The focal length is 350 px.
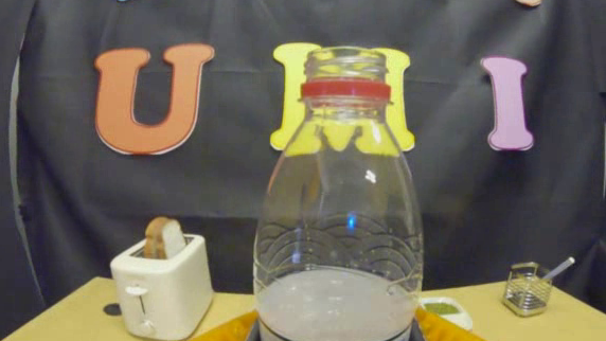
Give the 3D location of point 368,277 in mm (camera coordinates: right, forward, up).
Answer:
(19, 96, -36)

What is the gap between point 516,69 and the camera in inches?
32.58

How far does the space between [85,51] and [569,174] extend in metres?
1.44

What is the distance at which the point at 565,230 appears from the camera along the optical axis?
2.742 ft

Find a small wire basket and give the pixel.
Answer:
(526, 290)

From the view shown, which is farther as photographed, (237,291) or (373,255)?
(237,291)

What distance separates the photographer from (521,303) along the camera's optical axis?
1.796 ft

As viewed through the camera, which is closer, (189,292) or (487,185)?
(189,292)

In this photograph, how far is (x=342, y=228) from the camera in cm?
9.7

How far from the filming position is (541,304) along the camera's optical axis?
534 millimetres

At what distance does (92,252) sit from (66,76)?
51.9 centimetres

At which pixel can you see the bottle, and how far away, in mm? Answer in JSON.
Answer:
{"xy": [337, 252], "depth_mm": 97}

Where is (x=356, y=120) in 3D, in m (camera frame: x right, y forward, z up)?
(0.016, 0.106, 0.018)

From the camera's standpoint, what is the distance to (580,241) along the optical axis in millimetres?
840

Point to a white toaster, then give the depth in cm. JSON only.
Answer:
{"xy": [161, 286], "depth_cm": 47.1}

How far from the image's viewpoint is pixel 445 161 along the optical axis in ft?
2.62

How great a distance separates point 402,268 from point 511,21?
111.6 cm

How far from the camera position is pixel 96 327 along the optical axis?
49.7 cm

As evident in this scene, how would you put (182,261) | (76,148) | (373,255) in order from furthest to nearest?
1. (76,148)
2. (182,261)
3. (373,255)
